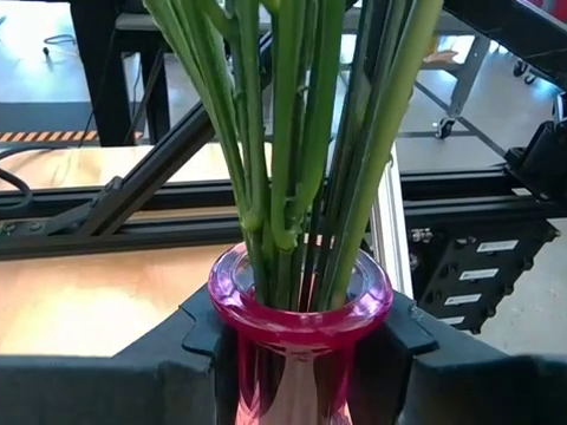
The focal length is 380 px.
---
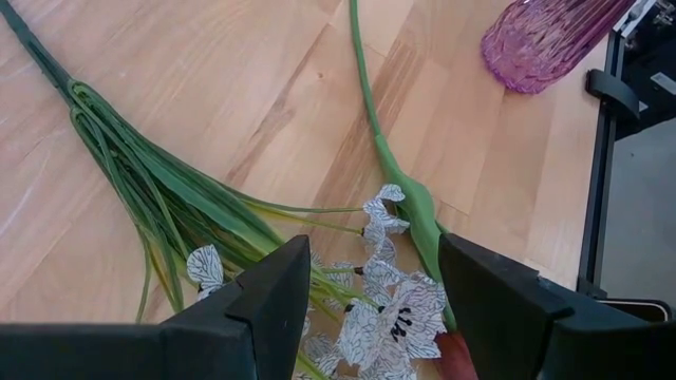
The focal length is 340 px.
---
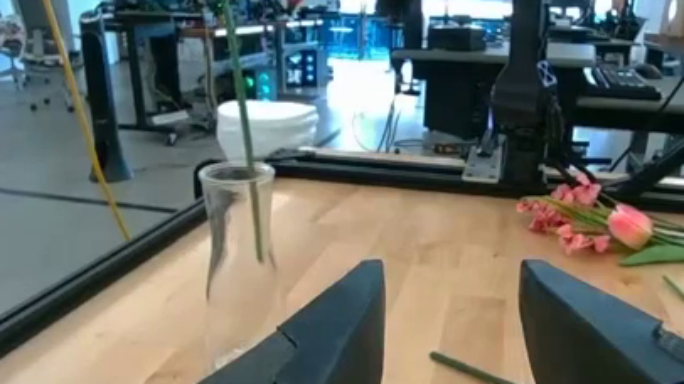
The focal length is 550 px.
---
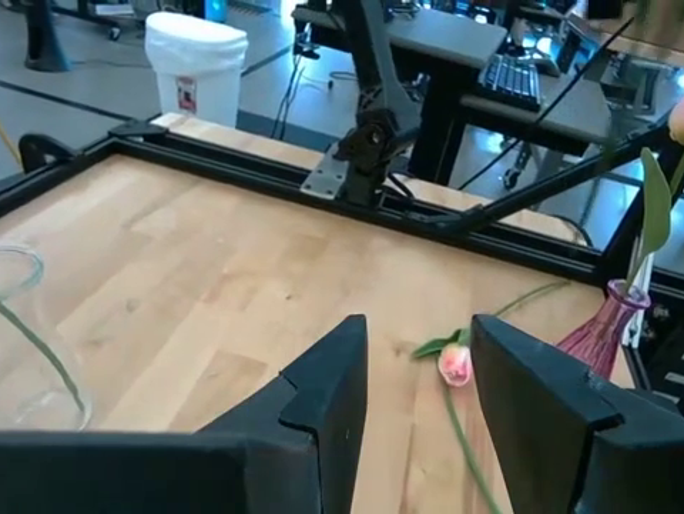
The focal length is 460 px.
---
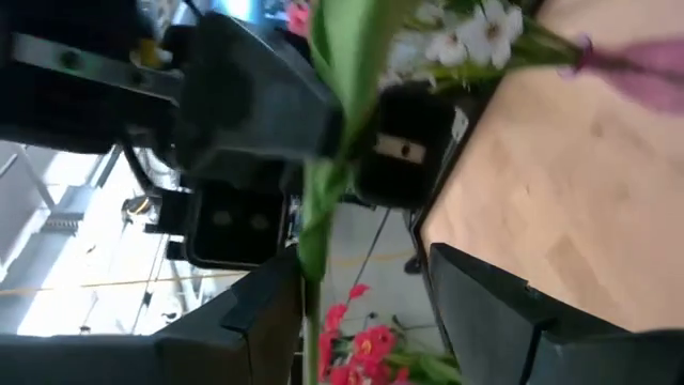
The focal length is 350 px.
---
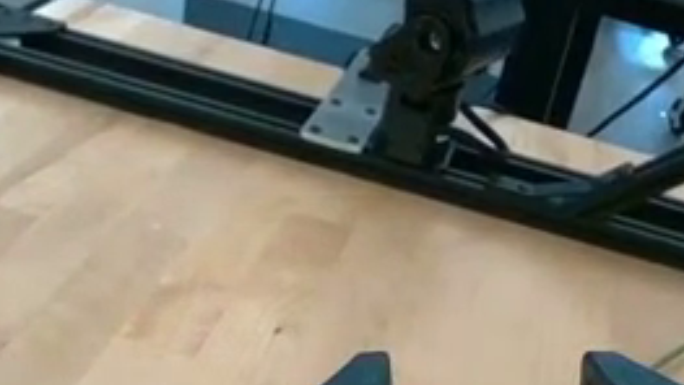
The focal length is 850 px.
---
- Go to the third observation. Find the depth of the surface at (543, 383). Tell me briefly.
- Roughly 3.6 inches from the viewpoint.
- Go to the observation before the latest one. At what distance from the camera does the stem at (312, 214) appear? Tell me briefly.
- Looks like 3.6 inches.
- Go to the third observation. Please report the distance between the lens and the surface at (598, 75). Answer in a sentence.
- It's 52.5 inches away.
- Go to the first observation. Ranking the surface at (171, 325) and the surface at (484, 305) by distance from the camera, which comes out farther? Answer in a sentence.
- It would be the surface at (484, 305).
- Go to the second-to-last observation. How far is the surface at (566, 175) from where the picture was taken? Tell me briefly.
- Close to 18.6 inches.
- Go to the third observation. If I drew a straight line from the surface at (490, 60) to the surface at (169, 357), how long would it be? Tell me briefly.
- Roughly 41.8 inches in a straight line.
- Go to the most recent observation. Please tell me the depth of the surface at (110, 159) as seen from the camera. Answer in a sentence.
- It's 25.8 inches away.
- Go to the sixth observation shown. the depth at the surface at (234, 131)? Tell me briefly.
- Close to 27.6 inches.
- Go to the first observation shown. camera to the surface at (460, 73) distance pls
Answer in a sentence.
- It's roughly 93.9 inches from the lens.
